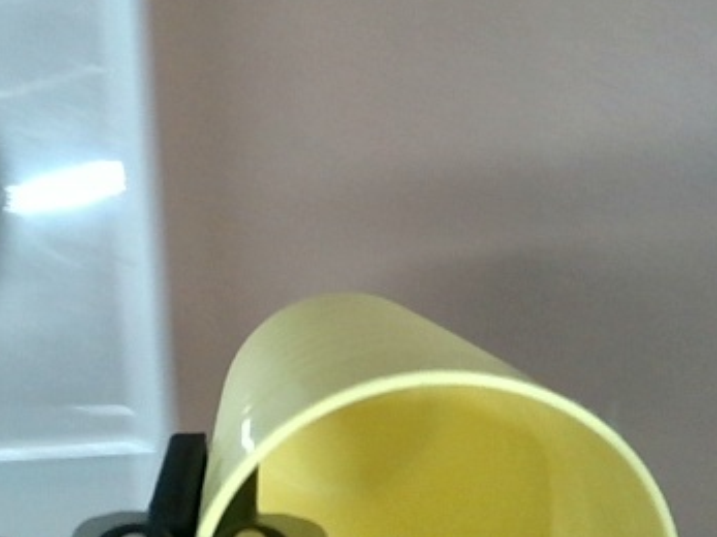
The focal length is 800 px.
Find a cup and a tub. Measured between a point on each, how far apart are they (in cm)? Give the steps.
Cup: at (459, 504), depth ≈ 18.8 cm
Tub: at (7, 329), depth ≈ 34.4 cm
Offset in the image plane ≈ 15.7 cm
Depth offset = 34.4 - 18.8 = 15.6 cm
Total distance = sqrt(offset in the image plane^2 + depth offset^2) = sqrt(15.7^2 + 15.6^2) = 22.1 cm
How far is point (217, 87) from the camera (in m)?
0.341
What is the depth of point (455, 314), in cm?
34.2
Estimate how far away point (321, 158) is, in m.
0.341
